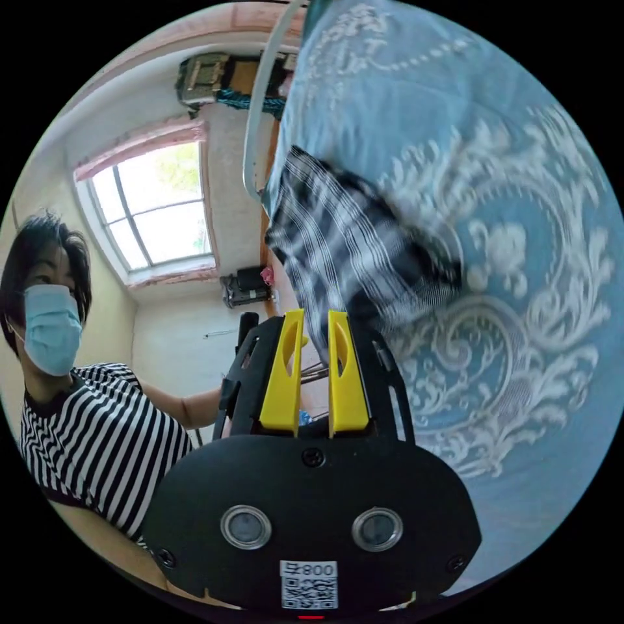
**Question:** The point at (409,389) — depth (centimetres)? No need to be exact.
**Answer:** The point at (409,389) sits 18 centimeters from the camera.

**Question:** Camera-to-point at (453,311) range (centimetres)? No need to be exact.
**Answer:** The depth of the point at (453,311) is 12 centimeters.

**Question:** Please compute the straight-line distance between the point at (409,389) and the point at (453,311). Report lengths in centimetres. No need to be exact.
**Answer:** The straight-line distance between the point at (409,389) and the point at (453,311) is 10 centimeters.

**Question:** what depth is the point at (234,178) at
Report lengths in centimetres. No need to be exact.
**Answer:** From where the picture was taken, the point at (234,178) is about 175 centimeters away.

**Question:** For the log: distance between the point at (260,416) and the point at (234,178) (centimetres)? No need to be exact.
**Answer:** The actual distance between the point at (260,416) and the point at (234,178) is close to 260 centimeters.

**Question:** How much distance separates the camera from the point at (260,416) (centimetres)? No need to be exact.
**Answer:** From the viewpoint of this photo, the point at (260,416) is 6 centimeters away.

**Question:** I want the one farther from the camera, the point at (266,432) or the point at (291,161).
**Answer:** Of the point at (266,432) and the point at (291,161), the camera is farther from the point at (291,161).

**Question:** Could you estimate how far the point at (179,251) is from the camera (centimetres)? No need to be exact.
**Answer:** From the lens, the point at (179,251) is about 249 centimeters away.

